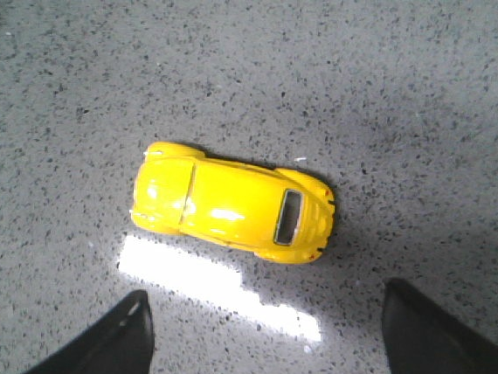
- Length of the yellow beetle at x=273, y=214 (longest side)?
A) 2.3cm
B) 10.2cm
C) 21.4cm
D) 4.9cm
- B) 10.2cm
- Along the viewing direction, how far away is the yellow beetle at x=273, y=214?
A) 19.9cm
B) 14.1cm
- A) 19.9cm
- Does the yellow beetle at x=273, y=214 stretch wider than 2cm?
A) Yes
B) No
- A) Yes
